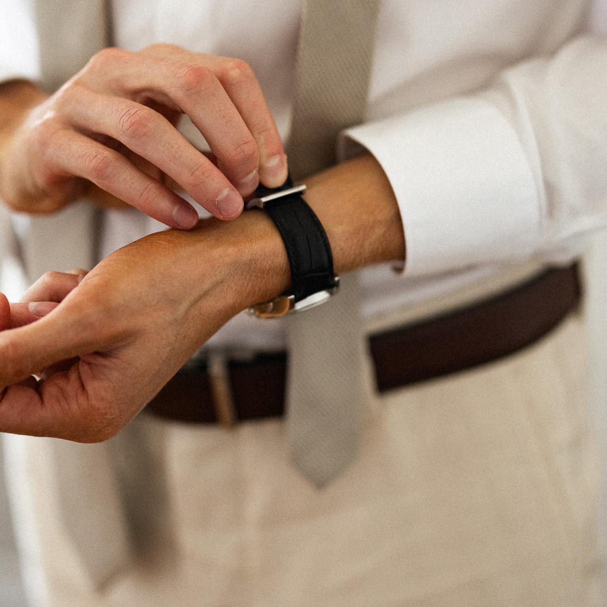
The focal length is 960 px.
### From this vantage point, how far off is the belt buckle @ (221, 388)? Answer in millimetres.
Close to 540 mm.

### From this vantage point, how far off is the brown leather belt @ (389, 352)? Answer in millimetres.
Close to 541 mm.

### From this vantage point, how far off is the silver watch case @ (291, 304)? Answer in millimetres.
Close to 452 mm.

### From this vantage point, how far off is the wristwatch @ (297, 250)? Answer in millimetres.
Close to 438 mm.

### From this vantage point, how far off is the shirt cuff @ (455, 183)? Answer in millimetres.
Close to 468 mm.

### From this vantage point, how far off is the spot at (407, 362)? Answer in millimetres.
Close to 544 mm.

